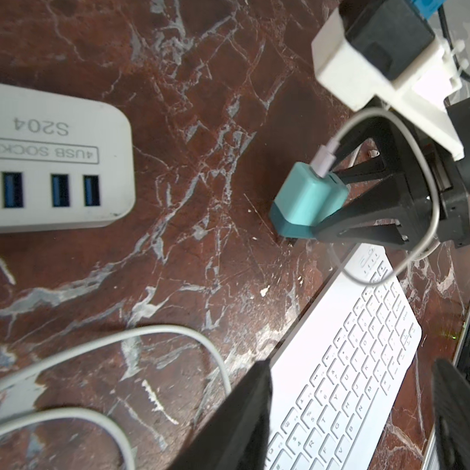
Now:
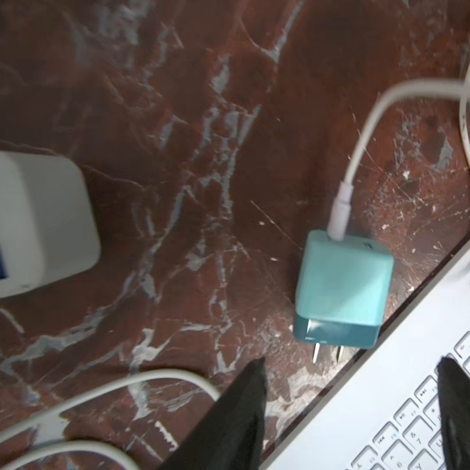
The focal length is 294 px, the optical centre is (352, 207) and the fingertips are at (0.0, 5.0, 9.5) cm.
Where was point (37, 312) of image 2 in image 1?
[36, 263]
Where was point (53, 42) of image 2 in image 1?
[115, 39]
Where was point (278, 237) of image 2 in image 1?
[258, 222]
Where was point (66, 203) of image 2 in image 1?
[129, 161]
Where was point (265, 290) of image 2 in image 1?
[247, 261]
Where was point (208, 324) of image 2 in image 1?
[203, 285]
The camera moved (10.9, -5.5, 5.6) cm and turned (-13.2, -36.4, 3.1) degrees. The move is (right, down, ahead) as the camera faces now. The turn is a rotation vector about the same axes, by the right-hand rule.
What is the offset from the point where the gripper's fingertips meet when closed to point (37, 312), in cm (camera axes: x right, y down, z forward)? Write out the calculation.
Same point in image 1: (36, 263)
Lens distortion: small
Without the rotation = (36, 263) rotated by (13.2, 36.4, -3.1) degrees = (300, 194)
Shift in x = 300 - 37 = 263 px
Pixels from centre = 300 - 352 = -52 px
Depth = (focal length * move right - pixels from centre * move ahead) / shift = (294 * 10.9 - (-52) * 5.6) / 263 = (3204.6 - (-291.2)) / 263 = 3495.8 / 263 = 13.3 cm
Right of the camera ≈ -14.3 cm
Down from the camera ≈ 4.4 cm
From the fingertips = (right, down, depth) - fingertips = (-14.3, 4.4, 13.3) - (0.0, 5.0, 9.5) = (-14.3, -0.6, 3.8) cm
Would closing now pinch that exact spot? no
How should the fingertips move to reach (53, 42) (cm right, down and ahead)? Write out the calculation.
Same point in image 1: (115, 39)
Lens distortion: small
Without the rotation = (115, 39) rotated by (13.2, 36.4, -3.1) degrees = (317, 1)
Shift in x = 317 - 53 = 264 px
Pixels from centre = 317 - 352 = -35 px
Depth = (focal length * move right - pixels from centre * move ahead) / shift = (294 * 10.9 - (-35) * 5.6) / 264 = (3204.6 - (-196)) / 264 = 3400.6 / 264 = 12.9 cm
Right of the camera ≈ -13.1 cm
Down from the camera ≈ -6.8 cm
From the fingertips = (right, down, depth) - fingertips = (-13.1, -6.8, 12.9) - (0.0, 5.0, 9.5) = (-13.1, -11.8, 3.4) cm
Would closing now pinch that exact spot? no
